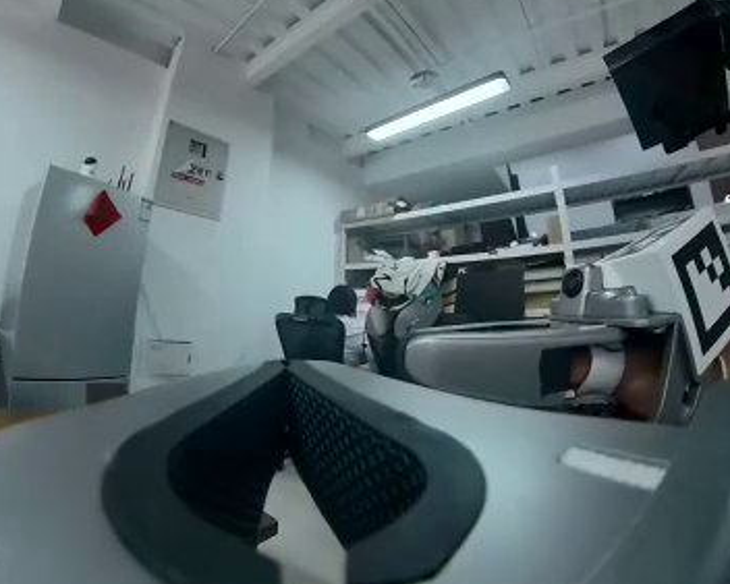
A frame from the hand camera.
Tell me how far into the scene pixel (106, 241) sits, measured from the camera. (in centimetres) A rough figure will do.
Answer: 101 centimetres, roughly.
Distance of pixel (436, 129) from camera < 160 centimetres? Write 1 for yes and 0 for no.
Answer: 0
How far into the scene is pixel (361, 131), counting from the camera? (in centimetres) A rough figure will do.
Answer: Around 320 centimetres.
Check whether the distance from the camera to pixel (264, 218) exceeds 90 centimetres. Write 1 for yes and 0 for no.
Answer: 1
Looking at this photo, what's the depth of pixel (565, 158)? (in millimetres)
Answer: The depth is 3051 millimetres.
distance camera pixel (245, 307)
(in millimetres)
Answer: I'd say 2085 millimetres.
